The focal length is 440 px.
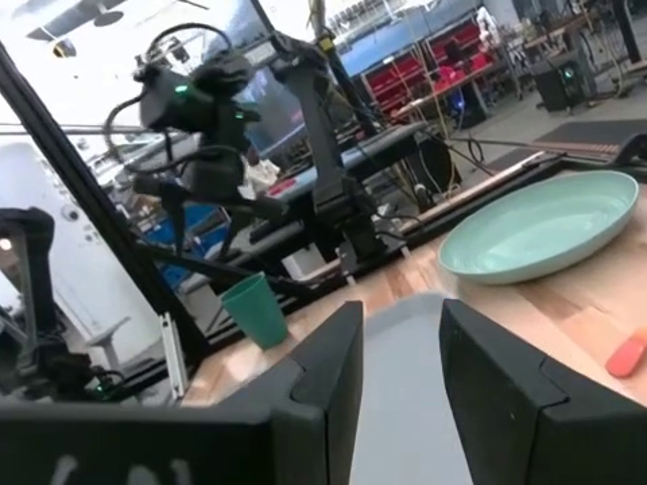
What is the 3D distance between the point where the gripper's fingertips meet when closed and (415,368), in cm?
36.8

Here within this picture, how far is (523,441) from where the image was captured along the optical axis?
0.058m

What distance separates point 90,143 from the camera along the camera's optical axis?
4.910 m

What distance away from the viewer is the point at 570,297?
416mm

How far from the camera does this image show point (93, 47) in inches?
188.32

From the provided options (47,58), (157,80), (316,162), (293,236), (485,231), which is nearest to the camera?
(157,80)

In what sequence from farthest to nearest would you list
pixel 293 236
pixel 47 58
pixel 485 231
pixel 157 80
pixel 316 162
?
1. pixel 47 58
2. pixel 293 236
3. pixel 316 162
4. pixel 485 231
5. pixel 157 80

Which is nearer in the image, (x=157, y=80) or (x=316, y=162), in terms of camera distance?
(x=157, y=80)

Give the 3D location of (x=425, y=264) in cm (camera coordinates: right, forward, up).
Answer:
(16.7, 70.1, -3.6)

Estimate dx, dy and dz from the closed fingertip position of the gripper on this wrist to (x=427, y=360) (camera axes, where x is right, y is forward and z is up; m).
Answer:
(0.090, 0.342, -0.105)

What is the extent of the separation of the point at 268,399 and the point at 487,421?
1.49 inches

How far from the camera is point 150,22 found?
4.788 meters

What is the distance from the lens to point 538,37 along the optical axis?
4.871 meters

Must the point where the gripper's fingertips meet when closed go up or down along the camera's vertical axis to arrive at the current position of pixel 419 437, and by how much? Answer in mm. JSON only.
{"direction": "down", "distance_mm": 144}

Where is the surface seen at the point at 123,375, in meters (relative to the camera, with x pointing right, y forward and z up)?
(-0.427, 0.969, -0.285)

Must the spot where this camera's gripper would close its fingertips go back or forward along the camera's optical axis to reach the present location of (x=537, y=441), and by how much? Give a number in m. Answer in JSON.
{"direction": "back", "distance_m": 0.053}

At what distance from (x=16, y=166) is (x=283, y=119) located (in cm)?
394.2

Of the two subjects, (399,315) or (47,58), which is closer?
(399,315)

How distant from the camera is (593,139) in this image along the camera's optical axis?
389.2 cm

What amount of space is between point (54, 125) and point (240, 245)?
757 millimetres

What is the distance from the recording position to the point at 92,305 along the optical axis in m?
4.332

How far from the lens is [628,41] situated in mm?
4709

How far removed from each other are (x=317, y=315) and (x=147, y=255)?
32.5 cm

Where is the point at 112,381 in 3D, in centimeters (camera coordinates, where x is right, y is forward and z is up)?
(-44.0, 94.8, -29.3)

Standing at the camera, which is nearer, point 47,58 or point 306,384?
point 306,384

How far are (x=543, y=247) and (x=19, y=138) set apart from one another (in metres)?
5.058

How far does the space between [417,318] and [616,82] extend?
5768 mm
